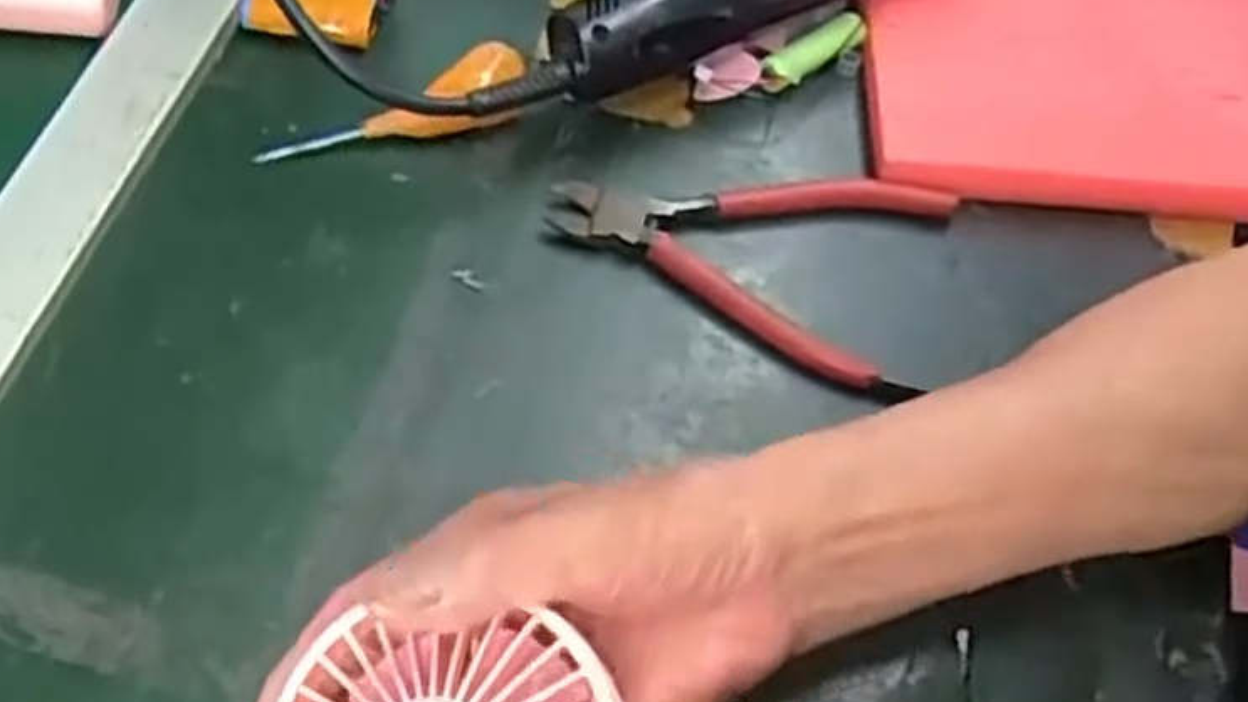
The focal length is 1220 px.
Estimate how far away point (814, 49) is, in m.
0.50
